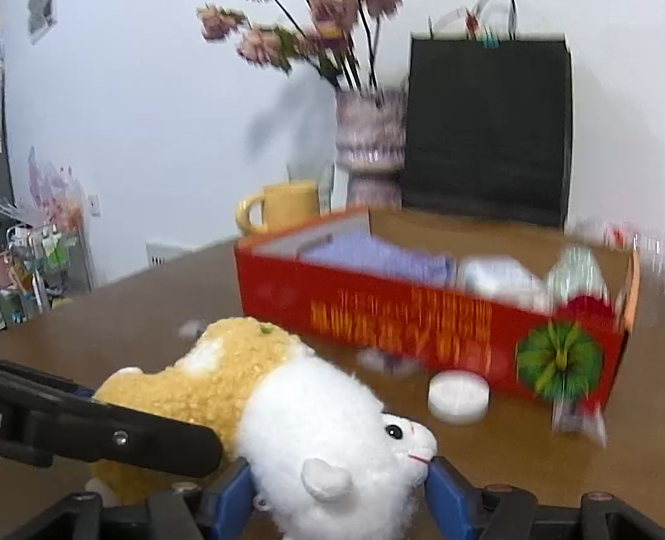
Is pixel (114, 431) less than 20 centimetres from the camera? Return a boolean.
True
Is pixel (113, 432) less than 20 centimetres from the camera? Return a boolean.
True
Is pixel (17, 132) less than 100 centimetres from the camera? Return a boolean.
False
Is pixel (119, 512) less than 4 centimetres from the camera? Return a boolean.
False
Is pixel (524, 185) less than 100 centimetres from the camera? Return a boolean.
True
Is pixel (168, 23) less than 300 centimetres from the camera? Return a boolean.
True
